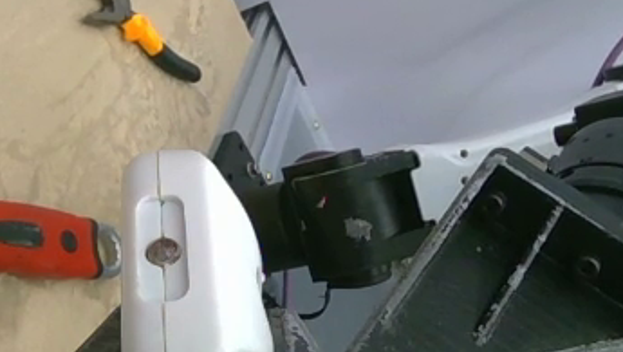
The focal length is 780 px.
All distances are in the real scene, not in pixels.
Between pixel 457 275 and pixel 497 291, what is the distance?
0.011 metres

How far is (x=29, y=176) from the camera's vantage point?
39.4cm

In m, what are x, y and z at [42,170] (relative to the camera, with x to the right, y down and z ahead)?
(-0.144, -0.003, 0.406)

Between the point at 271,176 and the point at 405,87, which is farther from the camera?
the point at 405,87

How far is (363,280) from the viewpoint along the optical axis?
0.505m

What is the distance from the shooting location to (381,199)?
49.8cm

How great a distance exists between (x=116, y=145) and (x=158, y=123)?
0.196 feet

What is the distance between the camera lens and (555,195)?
0.698ft

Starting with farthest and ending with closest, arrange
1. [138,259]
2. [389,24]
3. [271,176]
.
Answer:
[389,24]
[271,176]
[138,259]

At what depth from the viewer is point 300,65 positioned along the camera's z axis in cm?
83.0

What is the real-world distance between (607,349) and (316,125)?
0.673 m

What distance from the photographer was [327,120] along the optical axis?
875 mm

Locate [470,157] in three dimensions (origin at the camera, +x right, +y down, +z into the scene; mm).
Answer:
(105, -12, 531)

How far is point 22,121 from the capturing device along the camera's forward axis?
40.1cm

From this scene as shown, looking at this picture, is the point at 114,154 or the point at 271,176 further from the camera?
the point at 271,176

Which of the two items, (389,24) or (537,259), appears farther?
(389,24)

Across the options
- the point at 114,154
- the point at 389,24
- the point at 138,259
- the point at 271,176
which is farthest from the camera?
the point at 389,24

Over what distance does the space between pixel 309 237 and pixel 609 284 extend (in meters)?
0.301

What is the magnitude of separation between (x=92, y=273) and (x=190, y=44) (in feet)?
0.848

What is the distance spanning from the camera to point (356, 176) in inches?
19.41

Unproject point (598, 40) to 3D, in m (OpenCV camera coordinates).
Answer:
(0.278, -0.132, 0.781)

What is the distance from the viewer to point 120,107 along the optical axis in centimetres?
49.3

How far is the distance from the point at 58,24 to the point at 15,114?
0.265 ft
